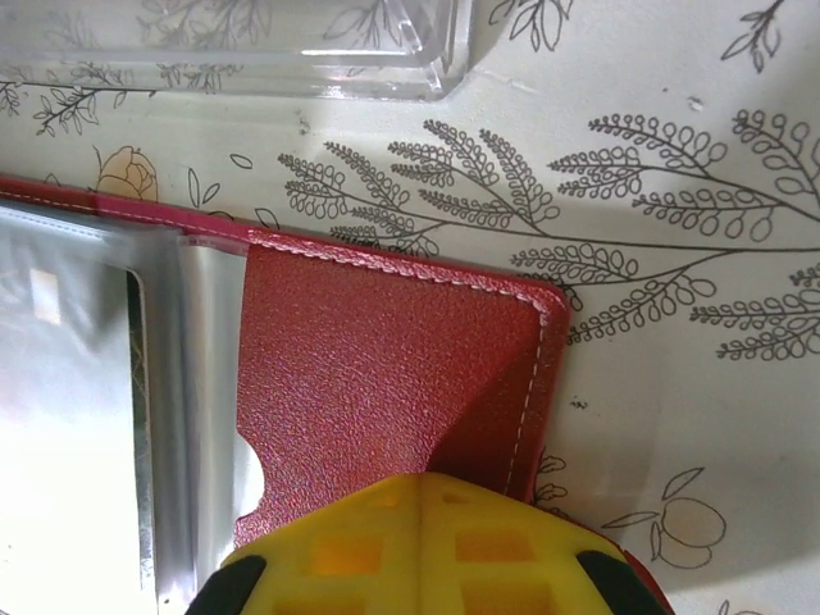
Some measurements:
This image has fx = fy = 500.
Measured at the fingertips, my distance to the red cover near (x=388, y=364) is 2.6 cm.
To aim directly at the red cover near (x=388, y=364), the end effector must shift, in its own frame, up.
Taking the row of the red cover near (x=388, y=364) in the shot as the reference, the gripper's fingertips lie below it.
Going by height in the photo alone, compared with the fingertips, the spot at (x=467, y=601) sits lower.
